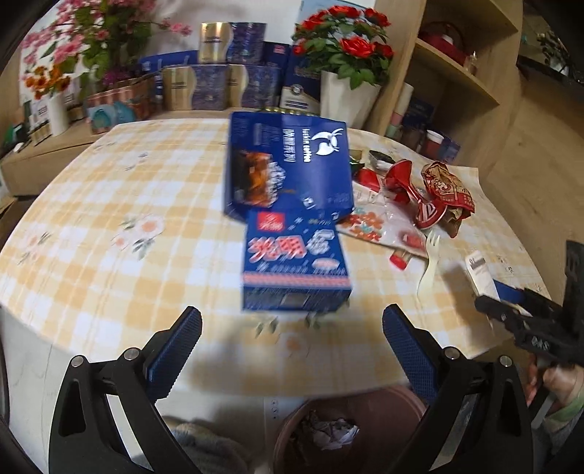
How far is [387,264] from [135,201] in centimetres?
32.5

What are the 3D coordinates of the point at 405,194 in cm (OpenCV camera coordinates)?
(18.4, -7.6, 32.1)

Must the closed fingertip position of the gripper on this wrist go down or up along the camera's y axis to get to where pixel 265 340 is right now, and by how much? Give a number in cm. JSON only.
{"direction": "down", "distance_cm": 4.2}

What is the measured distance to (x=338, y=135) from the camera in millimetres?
248

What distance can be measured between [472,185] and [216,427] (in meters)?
0.915

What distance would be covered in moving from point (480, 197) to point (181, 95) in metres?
1.062

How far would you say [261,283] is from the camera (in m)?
0.155

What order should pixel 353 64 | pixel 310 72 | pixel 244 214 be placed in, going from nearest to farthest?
pixel 244 214 < pixel 353 64 < pixel 310 72

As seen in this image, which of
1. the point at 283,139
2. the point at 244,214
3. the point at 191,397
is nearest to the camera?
the point at 191,397

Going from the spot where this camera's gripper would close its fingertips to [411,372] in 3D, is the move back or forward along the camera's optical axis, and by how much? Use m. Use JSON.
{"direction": "back", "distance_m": 0.061}

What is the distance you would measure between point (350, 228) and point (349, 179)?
0.060m

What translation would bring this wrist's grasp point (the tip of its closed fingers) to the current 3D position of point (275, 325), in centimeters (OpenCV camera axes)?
(-1.2, 3.3, 4.4)

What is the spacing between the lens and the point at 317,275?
169 millimetres

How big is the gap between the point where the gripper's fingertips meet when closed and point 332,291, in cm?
4.6

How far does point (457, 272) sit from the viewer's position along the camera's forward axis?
0.258 metres

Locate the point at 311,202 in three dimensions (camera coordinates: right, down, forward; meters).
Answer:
(0.025, -0.046, 0.257)

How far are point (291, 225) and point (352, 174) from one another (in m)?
0.183

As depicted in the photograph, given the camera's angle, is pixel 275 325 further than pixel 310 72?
No

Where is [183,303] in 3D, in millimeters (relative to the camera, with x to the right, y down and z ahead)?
(-90, 52, 170)

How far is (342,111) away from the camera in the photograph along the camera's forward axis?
535mm

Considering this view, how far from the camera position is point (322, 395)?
0.459ft

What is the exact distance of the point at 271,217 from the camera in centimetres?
20.2

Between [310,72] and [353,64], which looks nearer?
[353,64]

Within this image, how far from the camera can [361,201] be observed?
30.6 centimetres

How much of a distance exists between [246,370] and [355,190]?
27.2cm

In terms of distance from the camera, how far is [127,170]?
11.16 inches

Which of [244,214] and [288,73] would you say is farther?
[288,73]
